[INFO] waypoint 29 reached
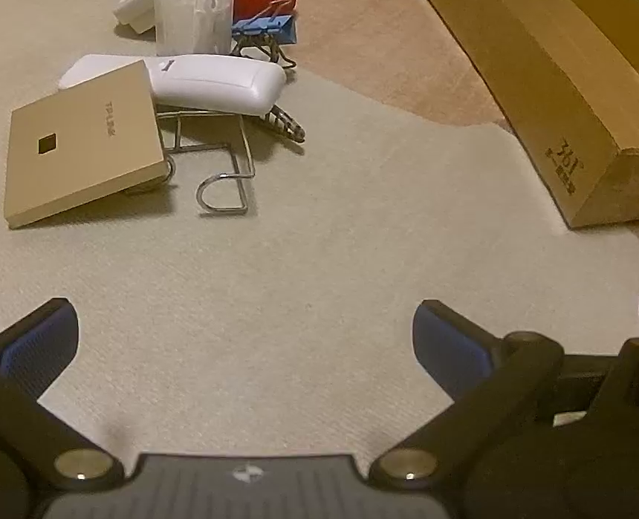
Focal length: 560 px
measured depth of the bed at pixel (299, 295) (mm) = 261
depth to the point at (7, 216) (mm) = 241
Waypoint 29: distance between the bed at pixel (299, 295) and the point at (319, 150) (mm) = 101
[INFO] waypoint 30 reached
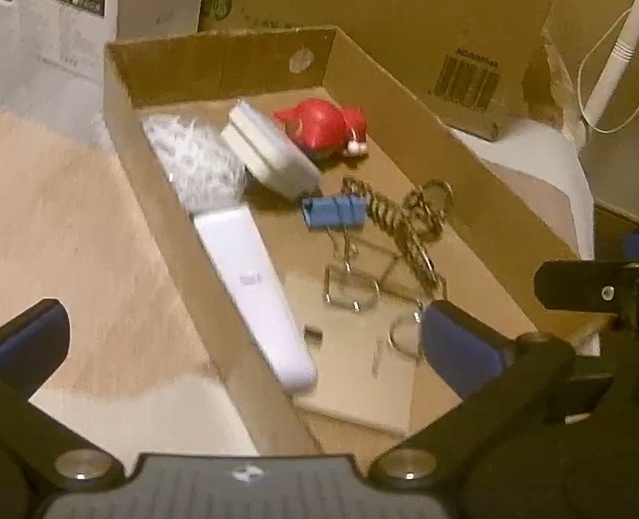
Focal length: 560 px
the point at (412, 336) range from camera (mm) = 324
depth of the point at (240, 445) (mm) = 262
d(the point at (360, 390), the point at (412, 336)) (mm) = 53
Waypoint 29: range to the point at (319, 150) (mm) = 320
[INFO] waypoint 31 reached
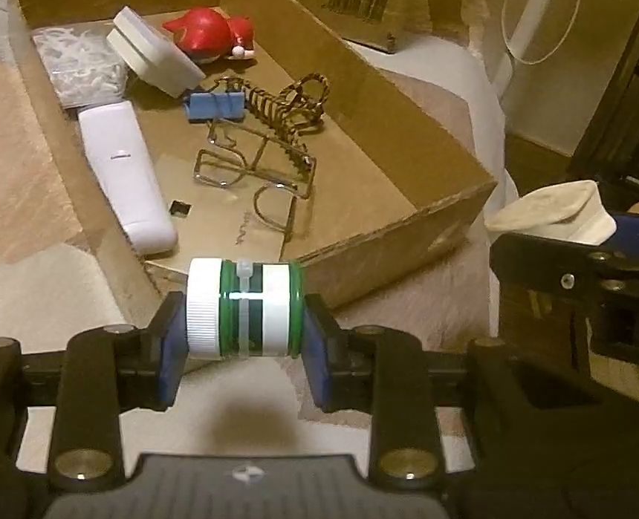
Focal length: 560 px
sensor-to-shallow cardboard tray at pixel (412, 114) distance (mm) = 351
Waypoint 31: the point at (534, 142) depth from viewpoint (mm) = 1283
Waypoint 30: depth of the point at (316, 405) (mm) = 276
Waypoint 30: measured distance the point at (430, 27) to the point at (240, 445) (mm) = 373
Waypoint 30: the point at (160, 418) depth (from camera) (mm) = 259
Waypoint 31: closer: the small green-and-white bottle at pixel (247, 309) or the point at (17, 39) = small green-and-white bottle at pixel (247, 309)
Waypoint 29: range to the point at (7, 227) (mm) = 247
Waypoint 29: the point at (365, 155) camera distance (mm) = 325
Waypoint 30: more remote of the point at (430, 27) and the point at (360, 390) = point at (430, 27)
